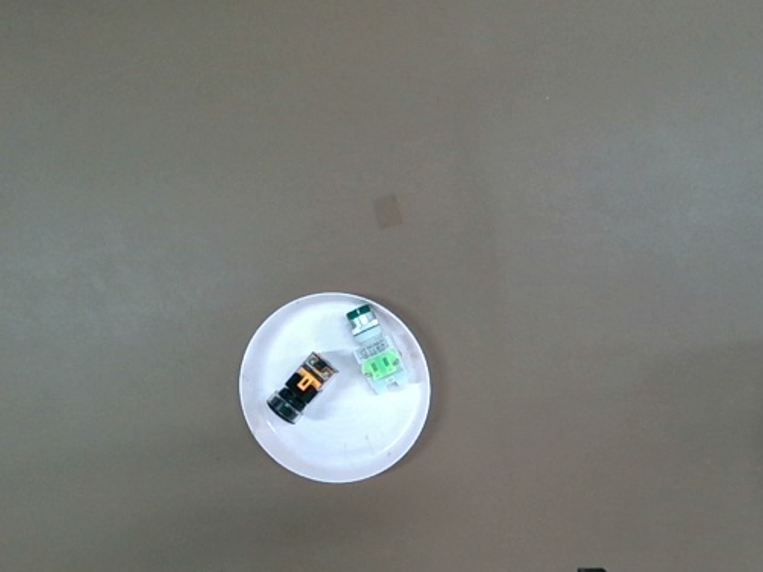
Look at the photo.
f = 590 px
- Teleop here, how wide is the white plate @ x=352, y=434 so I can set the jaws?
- 18.6 cm
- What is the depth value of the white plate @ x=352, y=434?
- 58.8 cm
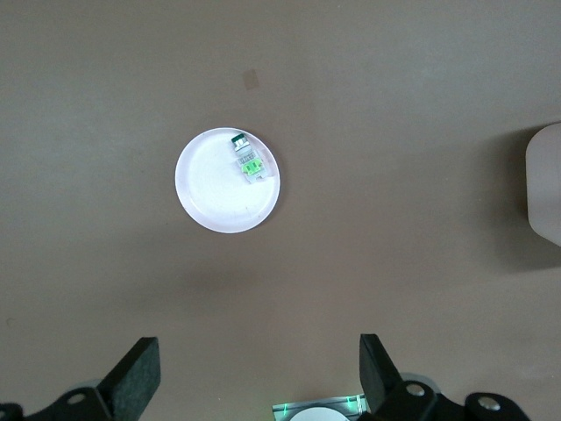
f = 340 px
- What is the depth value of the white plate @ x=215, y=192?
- 61.5 cm
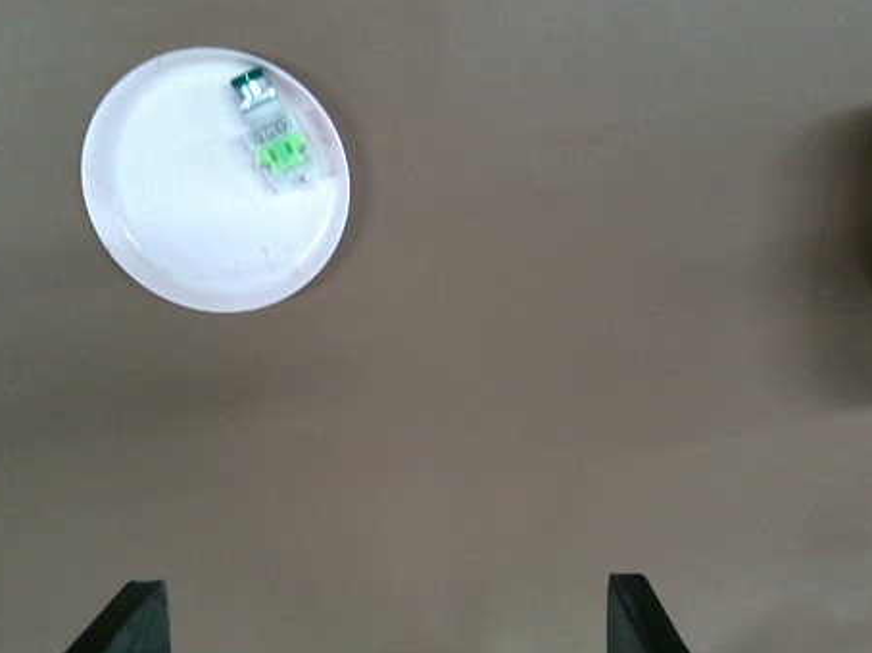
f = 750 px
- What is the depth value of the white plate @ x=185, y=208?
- 54.2 cm
